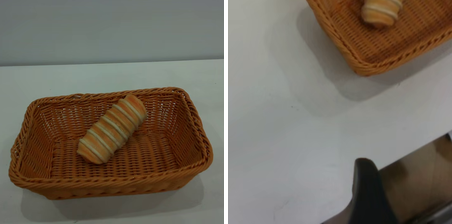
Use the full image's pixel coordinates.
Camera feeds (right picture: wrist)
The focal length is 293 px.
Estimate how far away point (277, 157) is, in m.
0.419
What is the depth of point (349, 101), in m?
0.455
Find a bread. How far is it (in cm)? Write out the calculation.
Pixel: (381, 10)
Opposite edges: (361, 10), (399, 10)
Apparent size = 399 - 361 = 38 px
True size ~ 5.9 cm
Depth = focal length * true size / apparent size = 293 * 5.9 / 38 = 45.5 cm
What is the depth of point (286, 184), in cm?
40.3
